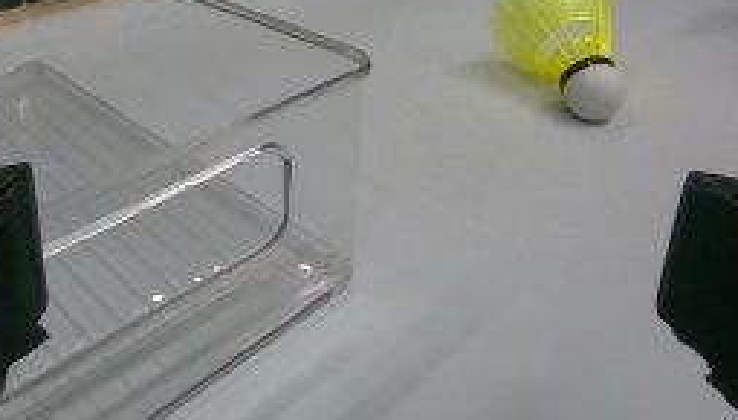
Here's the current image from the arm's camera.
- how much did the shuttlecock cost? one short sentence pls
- I can't tell its price from the photo.
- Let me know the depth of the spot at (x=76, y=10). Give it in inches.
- 11.0 inches
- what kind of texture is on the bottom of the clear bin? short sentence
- It has parallel ridged lines across it.
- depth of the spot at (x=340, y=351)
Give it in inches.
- 7.5 inches
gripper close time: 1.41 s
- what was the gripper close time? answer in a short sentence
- The gripper close time was 1.41 s.
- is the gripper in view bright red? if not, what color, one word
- Black
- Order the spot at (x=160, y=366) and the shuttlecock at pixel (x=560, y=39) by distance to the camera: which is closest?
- The spot at (x=160, y=366)
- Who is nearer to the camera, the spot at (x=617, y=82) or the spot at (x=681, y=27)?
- The spot at (x=617, y=82)
